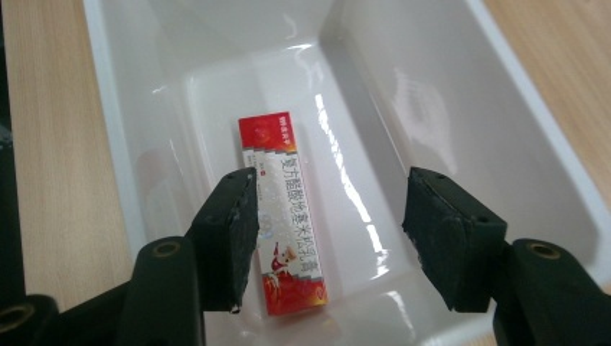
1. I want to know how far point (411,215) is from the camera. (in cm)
9.7 centimeters
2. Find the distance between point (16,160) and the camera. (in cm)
25.1 centimeters
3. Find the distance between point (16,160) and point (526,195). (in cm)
35.7 centimeters
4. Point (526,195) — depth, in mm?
154 millimeters
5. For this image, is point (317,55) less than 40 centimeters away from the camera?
Yes
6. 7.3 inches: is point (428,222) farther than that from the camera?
No
